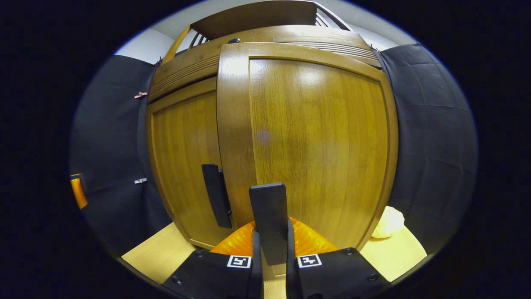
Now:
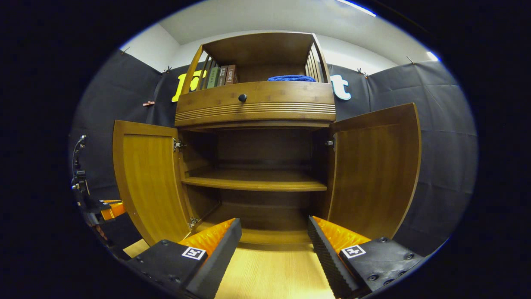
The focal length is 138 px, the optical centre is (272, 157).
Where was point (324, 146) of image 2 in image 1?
hidden
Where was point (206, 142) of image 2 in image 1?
hidden
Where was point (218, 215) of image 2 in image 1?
hidden
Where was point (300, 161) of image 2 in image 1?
hidden
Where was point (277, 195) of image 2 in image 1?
hidden
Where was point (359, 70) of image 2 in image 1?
[370, 44]
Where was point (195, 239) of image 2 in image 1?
on the gripper
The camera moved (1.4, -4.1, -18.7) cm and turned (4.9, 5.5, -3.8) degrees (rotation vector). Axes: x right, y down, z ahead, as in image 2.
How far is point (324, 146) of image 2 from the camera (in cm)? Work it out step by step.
Same point in image 1: hidden, so can't triangulate
Depth by eye ≈ 47.5 cm
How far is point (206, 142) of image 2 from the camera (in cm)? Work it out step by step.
Same point in image 1: hidden, so can't triangulate
Depth by eye ≈ 63.6 cm
